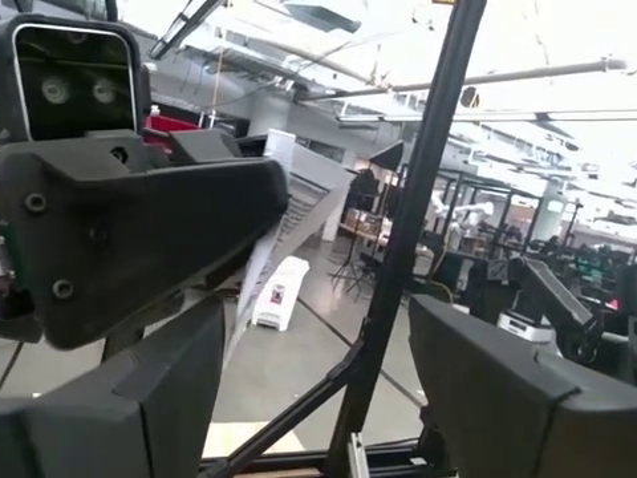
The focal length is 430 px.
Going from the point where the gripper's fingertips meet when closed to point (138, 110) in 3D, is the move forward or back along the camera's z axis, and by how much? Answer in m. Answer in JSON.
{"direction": "forward", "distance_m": 0.065}

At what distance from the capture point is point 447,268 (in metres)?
5.347

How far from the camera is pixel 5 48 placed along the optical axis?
0.438ft

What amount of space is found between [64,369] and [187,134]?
2727 millimetres

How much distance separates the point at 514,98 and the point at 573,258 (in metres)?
1.895

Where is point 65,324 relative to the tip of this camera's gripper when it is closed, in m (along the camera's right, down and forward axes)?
(-0.069, 0.003, 0.001)

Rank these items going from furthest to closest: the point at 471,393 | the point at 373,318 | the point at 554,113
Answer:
the point at 554,113, the point at 373,318, the point at 471,393

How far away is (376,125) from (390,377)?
3361 millimetres

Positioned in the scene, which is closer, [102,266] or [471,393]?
[471,393]

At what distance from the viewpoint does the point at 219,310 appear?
0.096 metres

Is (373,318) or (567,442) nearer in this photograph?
(567,442)

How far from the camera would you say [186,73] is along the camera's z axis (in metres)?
4.732

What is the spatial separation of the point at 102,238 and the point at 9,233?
2.4cm

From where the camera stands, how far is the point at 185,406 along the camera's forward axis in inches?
2.84

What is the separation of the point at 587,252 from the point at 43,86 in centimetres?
574.3

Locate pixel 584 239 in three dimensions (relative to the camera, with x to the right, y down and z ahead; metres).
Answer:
(2.977, 0.009, 5.080)

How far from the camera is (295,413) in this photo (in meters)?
0.621

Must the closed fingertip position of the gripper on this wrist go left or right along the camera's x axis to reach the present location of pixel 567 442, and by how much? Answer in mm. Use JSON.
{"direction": "right", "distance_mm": 32}

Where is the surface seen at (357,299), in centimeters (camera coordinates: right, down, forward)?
(45.1, 72.0, 517.5)

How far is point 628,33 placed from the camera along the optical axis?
3.848 m

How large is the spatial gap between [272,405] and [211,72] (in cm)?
386.0

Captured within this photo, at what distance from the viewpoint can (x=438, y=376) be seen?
0.301ft

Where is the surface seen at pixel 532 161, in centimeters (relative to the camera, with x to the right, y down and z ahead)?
(248.2, -90.5, 523.0)

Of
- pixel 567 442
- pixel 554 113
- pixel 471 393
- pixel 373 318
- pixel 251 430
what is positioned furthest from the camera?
pixel 554 113

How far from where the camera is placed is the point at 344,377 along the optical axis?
649 millimetres

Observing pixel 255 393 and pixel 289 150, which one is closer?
pixel 289 150

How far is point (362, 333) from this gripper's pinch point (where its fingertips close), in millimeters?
564
